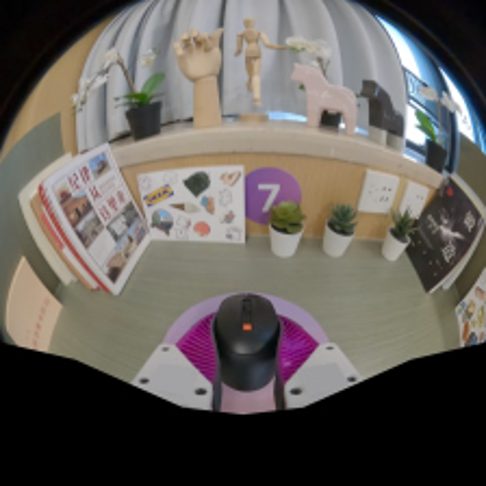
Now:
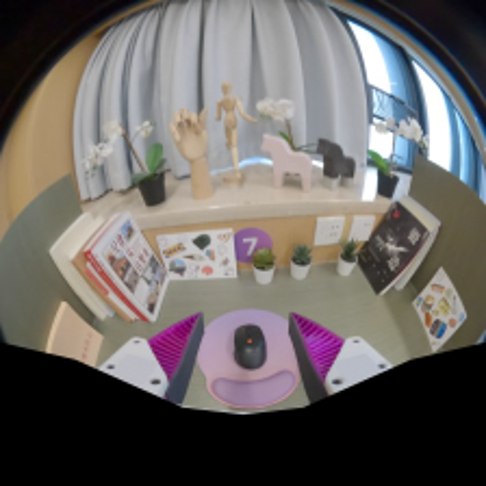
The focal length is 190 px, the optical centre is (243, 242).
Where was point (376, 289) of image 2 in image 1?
[426, 285]
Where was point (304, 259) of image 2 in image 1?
[346, 226]
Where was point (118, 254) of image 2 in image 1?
[76, 192]
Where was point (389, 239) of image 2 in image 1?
[443, 221]
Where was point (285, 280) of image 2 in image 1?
[314, 256]
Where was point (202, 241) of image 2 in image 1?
[198, 183]
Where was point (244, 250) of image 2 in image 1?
[258, 203]
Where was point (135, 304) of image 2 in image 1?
[90, 265]
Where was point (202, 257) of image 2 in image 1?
[197, 207]
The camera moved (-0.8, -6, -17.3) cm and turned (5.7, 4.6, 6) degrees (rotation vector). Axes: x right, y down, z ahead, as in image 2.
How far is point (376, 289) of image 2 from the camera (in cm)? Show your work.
Same point in image 1: (426, 285)
Lens distortion: too large to triangulate
Estimated depth ≈ 44.0 cm
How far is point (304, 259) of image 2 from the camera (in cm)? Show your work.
Same point in image 1: (346, 226)
Lens distortion: too large to triangulate
Estimated depth ≈ 49.0 cm
